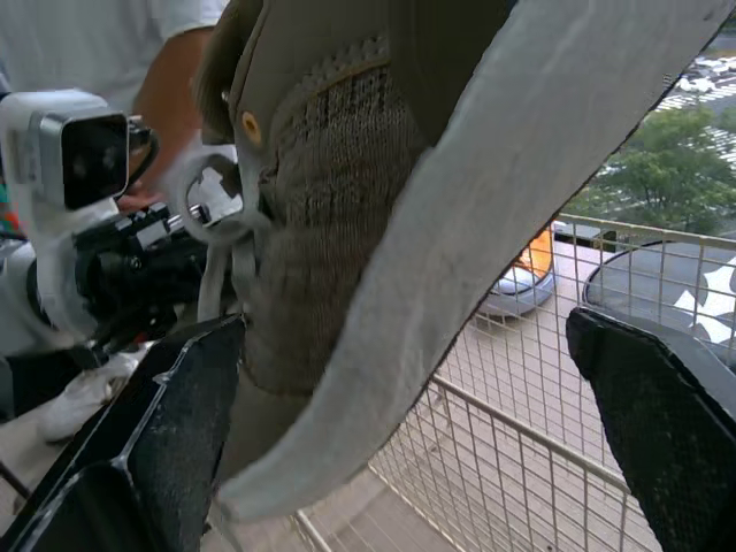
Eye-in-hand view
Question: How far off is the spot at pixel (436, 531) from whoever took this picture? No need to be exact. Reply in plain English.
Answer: That's 12 in.

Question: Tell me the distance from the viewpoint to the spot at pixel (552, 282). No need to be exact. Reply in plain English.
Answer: Approximately 19 in.

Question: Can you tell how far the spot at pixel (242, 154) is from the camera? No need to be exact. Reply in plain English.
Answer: The spot at pixel (242, 154) sits about 5 in away.

